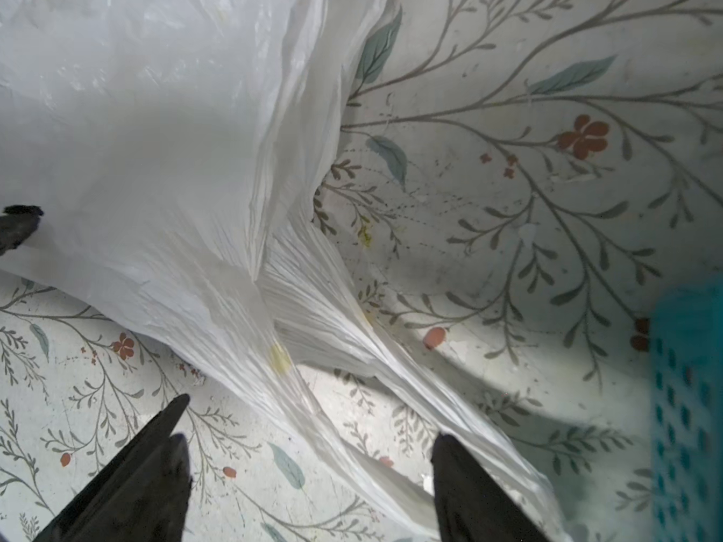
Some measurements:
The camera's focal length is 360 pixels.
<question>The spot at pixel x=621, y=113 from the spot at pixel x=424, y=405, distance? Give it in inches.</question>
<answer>Looks like 5.2in.</answer>
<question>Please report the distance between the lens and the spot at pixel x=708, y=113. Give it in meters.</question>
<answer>I'd estimate 0.142m.</answer>
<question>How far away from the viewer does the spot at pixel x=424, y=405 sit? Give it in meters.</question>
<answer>That's 0.167m.</answer>
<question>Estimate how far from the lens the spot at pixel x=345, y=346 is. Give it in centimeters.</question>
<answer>Estimated at 17.1cm.</answer>
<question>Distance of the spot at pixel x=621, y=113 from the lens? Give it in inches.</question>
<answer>The spot at pixel x=621, y=113 sits about 5.8in away.</answer>
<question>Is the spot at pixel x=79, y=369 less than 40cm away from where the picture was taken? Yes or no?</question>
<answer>Yes.</answer>
